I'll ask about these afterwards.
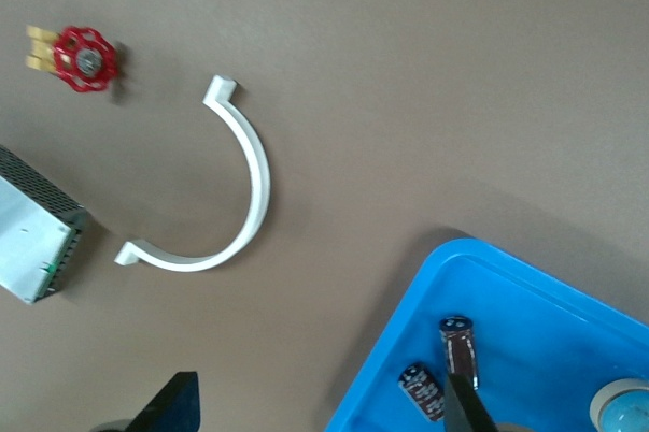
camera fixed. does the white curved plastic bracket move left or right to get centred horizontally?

right

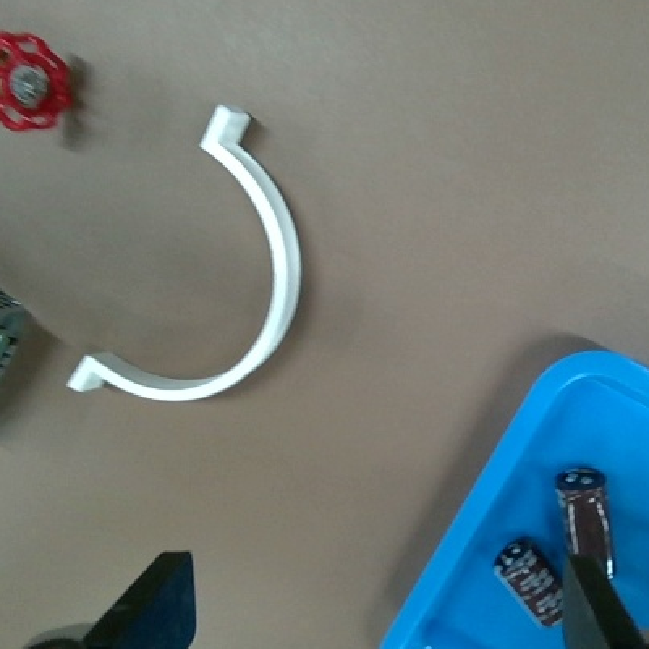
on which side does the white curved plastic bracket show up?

left

